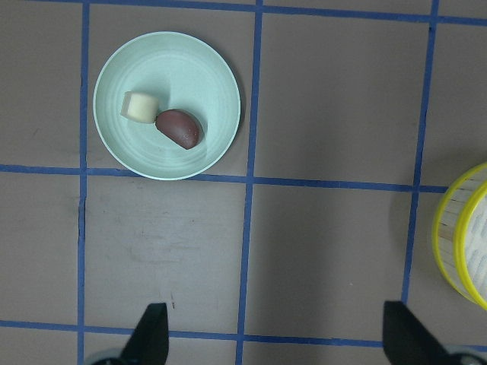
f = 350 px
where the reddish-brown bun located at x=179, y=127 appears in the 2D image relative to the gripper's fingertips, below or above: above
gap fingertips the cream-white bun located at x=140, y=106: 35.7 centimeters
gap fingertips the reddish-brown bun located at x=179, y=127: 34.5 centimeters
